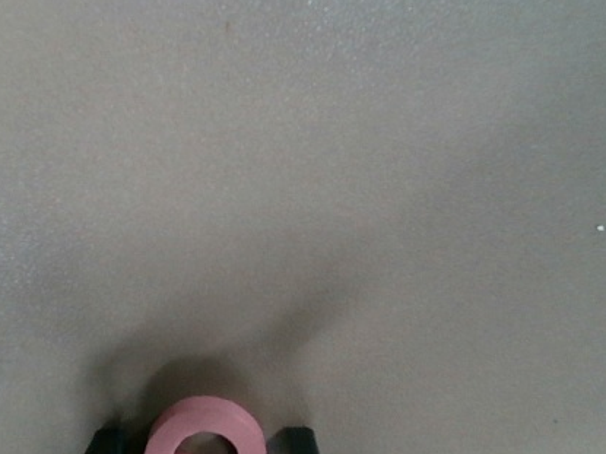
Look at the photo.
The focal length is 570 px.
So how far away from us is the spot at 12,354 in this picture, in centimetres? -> 14.0
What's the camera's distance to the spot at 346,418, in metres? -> 0.154
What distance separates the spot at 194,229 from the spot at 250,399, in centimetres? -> 4.8
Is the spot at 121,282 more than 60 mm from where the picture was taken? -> Yes.
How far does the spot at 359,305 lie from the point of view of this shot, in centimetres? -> 14.9
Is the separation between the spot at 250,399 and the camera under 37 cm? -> Yes.
